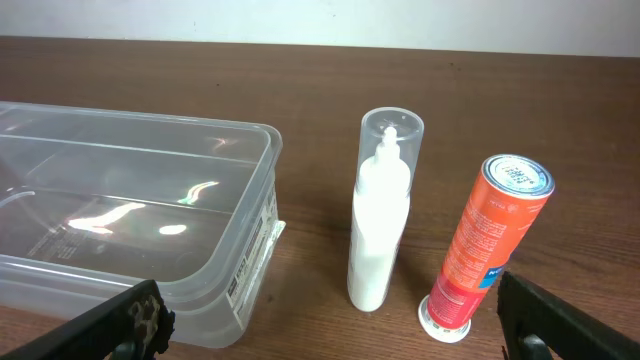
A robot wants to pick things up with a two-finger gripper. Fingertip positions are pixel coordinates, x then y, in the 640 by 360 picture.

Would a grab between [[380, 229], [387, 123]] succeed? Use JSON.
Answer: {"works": true}

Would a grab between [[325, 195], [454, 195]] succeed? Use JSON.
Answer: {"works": false, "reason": "slips"}

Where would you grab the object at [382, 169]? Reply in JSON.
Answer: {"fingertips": [[337, 166], [435, 180]]}

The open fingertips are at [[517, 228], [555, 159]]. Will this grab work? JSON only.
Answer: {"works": false, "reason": "finger_hits_object"}

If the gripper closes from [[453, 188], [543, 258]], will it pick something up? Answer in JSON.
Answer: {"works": true}

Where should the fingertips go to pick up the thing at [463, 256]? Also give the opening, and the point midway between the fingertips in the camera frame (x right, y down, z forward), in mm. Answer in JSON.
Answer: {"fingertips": [[440, 200], [549, 252]], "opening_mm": 50, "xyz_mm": [82, 22, 152]}

